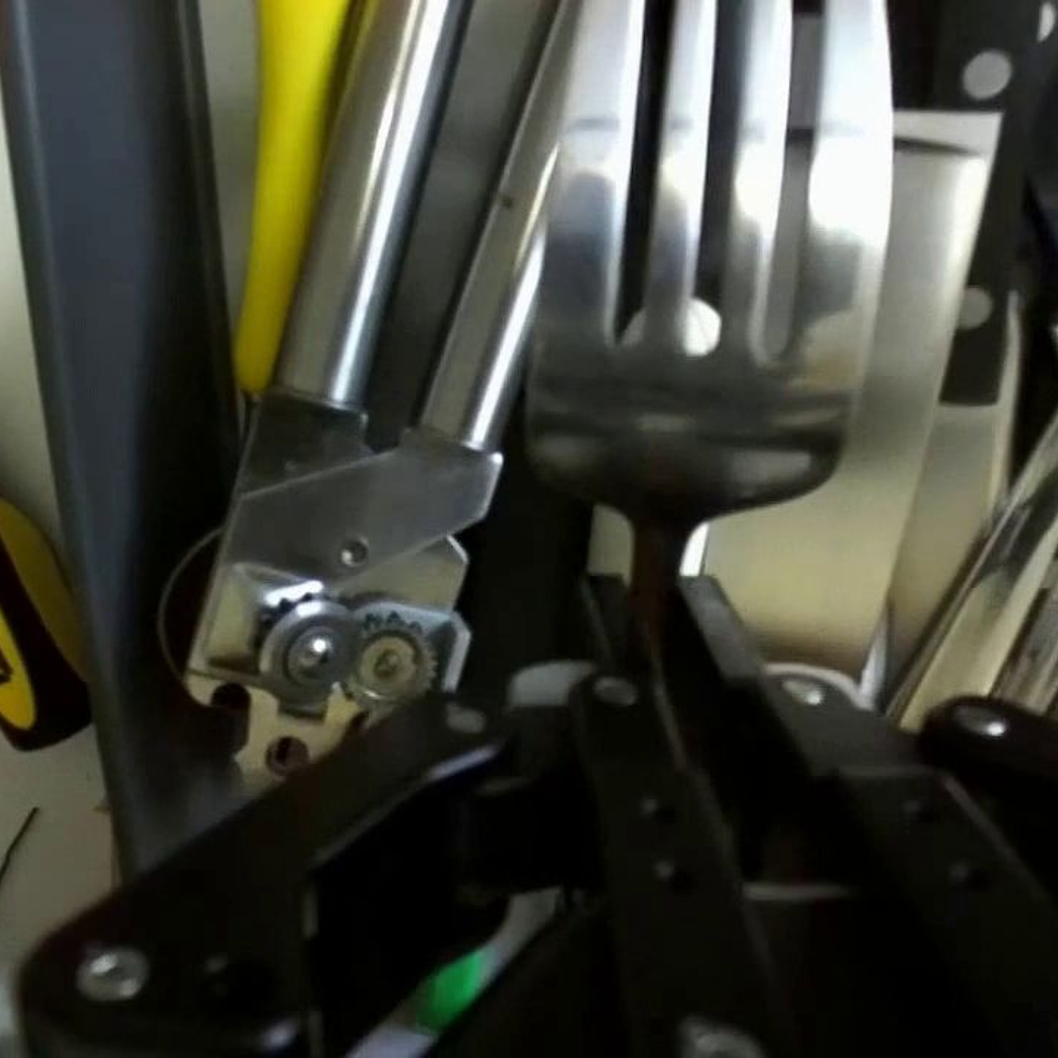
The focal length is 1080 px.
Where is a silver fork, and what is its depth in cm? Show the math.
Location: (684, 423)
Opposite edges: (539, 290), (872, 331)
Size in pixels = √((872 − 539)² + (331 − 290)²) = 336 px
True size ≈ 4.6 cm
Distance = focal length × true size ÷ size in pixels = 1080 × 4.6 ÷ 336 = 14.8 cm
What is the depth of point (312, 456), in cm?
20.2
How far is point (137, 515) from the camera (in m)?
0.216
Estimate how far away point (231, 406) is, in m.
0.239
